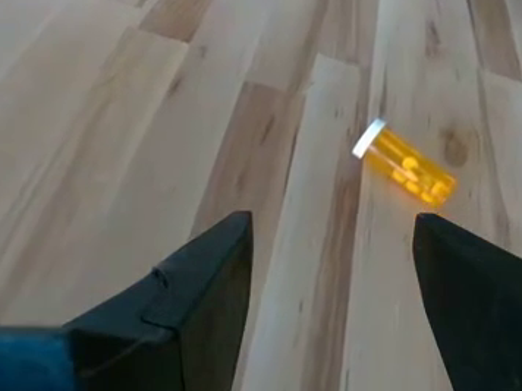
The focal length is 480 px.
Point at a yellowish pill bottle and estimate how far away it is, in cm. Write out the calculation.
Pixel: (381, 148)
Endpoints: (362, 133), (451, 194)
Size in the image = √((451 − 362)² + (194 − 133)²) = 108 px
Real size ≈ 6.6 cm
Depth = focal length × real size / size in the image = 480 × 6.6 / 108 = 29.3 cm
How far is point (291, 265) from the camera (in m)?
0.25
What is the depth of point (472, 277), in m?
0.08
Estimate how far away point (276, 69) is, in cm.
34.2
